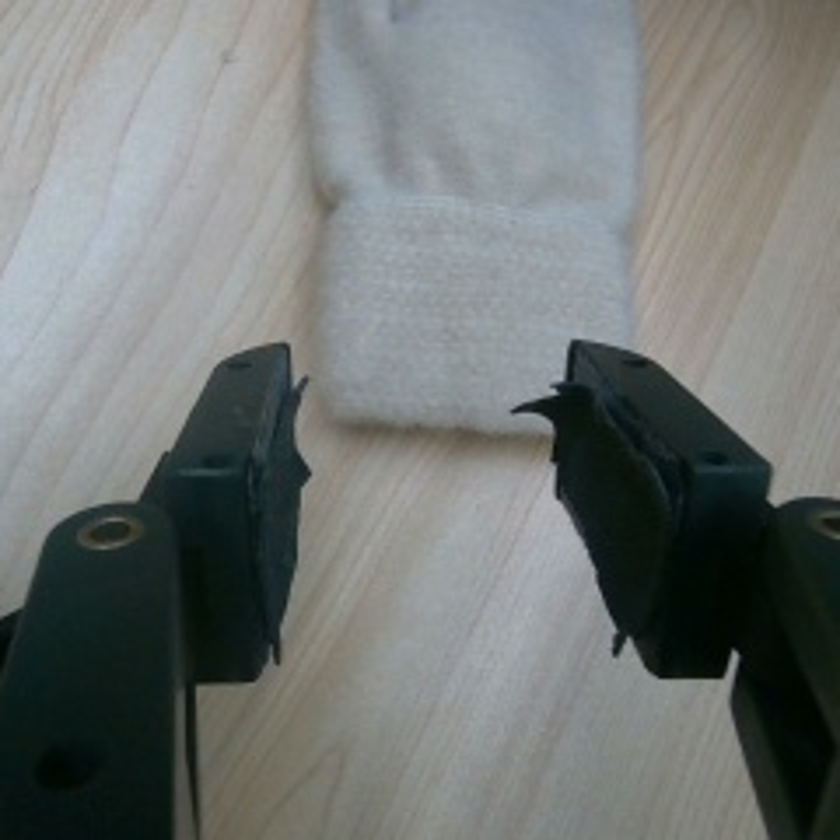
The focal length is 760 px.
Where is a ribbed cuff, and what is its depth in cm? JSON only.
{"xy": [477, 316], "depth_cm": 17.9}
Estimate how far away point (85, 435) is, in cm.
16.7
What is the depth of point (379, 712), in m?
0.16
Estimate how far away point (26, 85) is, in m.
0.19
